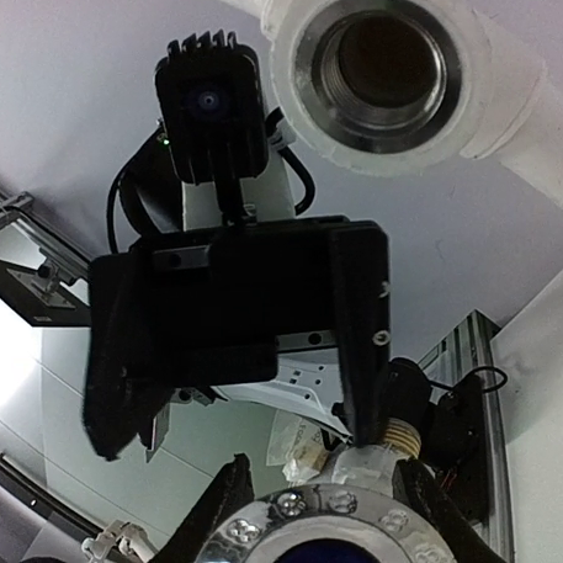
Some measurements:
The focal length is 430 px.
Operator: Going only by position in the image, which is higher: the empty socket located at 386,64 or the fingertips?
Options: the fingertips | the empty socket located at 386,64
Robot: the empty socket located at 386,64
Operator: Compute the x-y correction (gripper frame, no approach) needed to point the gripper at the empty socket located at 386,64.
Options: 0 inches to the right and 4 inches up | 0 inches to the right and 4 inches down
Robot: 0 inches to the right and 4 inches up
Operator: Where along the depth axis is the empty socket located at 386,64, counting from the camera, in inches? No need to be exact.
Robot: 3 inches.
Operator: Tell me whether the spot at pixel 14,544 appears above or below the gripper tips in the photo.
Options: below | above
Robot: below
